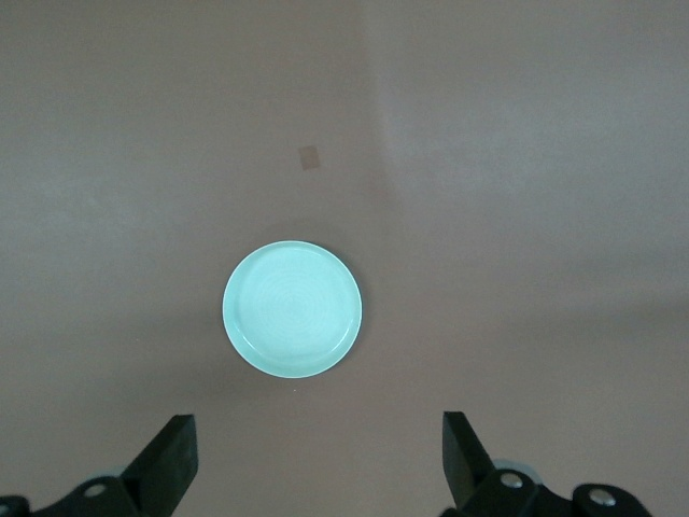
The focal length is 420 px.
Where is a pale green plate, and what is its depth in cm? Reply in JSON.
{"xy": [293, 298], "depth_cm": 56.6}
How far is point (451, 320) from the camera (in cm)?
57.1
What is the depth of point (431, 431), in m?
0.587
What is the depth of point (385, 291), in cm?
56.8
